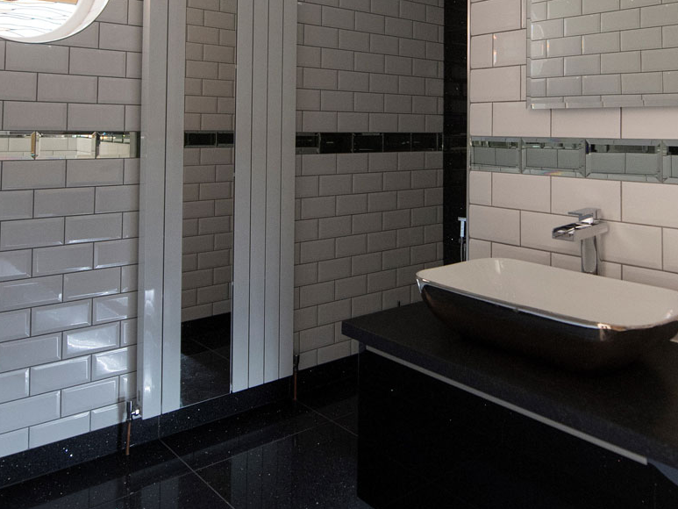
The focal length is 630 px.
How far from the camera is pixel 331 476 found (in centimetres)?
271

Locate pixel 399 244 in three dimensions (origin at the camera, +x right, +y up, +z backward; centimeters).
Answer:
(38, 6, -395)

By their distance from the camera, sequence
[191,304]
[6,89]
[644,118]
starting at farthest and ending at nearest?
[191,304] → [6,89] → [644,118]

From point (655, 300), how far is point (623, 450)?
0.55m

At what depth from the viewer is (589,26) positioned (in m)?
1.90

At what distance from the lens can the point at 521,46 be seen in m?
2.12

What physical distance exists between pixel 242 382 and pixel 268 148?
3.91 feet

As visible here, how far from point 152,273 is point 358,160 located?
4.53 ft

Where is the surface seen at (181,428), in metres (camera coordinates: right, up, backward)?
(-0.77, -0.85, -3.15)

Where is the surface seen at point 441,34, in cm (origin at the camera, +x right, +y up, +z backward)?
(65, 138, -401)

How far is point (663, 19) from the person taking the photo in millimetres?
1703

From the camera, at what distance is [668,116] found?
67.2 inches

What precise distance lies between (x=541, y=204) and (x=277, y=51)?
1.72 meters

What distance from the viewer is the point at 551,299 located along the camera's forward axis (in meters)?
1.84

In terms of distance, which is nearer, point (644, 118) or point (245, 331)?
point (644, 118)

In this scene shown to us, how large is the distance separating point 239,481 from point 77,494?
637 mm

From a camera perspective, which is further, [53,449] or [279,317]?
[279,317]

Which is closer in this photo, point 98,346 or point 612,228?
point 612,228

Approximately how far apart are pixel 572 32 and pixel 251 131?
168 centimetres

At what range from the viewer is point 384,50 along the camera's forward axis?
3.78 meters

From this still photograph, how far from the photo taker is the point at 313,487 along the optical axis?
2.62 m

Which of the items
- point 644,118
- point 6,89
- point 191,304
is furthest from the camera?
point 191,304

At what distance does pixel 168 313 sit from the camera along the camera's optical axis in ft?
9.83
